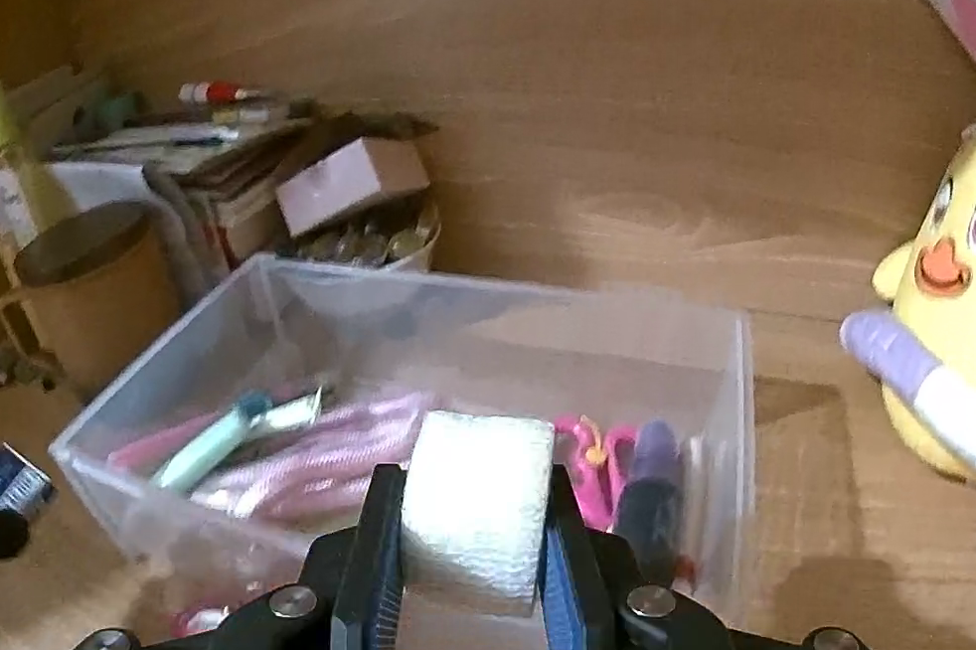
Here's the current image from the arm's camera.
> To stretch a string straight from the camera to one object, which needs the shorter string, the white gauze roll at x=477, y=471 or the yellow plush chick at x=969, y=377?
The white gauze roll
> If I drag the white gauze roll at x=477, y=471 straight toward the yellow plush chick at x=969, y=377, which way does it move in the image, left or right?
Right
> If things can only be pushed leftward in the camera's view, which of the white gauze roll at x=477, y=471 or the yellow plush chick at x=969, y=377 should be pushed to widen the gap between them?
The white gauze roll
